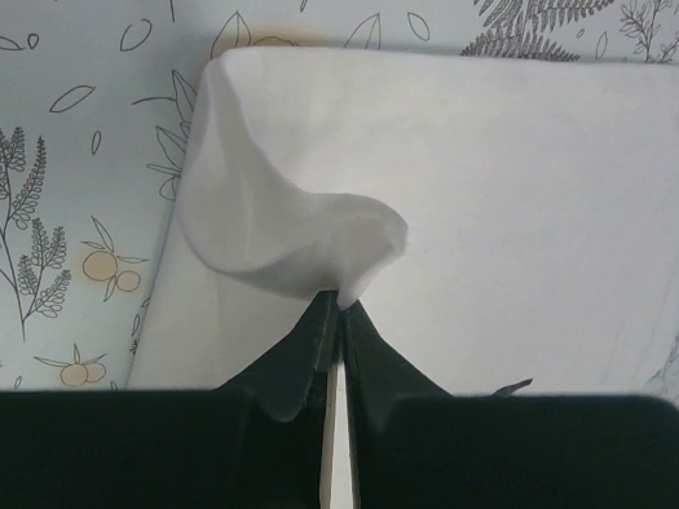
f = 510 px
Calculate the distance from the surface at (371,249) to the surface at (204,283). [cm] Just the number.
7.0
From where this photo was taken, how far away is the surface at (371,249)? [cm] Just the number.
14.6
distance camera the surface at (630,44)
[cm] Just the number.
21.5
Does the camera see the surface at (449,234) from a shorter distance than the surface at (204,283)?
No
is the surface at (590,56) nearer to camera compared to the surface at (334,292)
No
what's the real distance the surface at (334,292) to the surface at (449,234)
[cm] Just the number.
10.1
